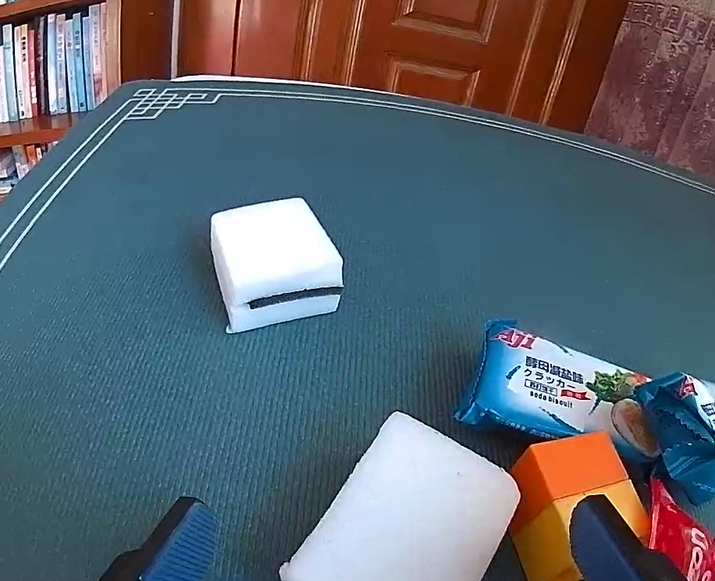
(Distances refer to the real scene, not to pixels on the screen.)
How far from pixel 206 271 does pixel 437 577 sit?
16.6 cm

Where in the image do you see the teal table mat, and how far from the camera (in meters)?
[80, 364], 0.169 meters

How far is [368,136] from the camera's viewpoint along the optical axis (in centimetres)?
35.3

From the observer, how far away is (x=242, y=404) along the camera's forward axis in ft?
0.545

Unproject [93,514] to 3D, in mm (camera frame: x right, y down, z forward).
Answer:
(-87, 67, 126)

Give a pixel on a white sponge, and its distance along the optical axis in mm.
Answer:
(405, 540), 109 mm

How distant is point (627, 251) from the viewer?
29.0cm

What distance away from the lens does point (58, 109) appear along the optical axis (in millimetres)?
760

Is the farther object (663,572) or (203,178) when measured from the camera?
(203,178)

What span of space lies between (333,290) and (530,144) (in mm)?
292

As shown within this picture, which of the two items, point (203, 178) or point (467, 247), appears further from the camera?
point (203, 178)

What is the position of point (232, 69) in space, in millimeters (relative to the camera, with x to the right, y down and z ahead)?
(-253, -451, 877)

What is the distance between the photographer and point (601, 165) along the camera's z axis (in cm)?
39.9

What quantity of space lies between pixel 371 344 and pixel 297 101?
0.917 ft

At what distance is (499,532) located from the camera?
11.2 cm

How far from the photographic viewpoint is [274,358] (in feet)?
0.602

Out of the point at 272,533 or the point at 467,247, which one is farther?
the point at 467,247

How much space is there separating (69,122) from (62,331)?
771mm

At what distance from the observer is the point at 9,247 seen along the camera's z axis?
0.217 meters
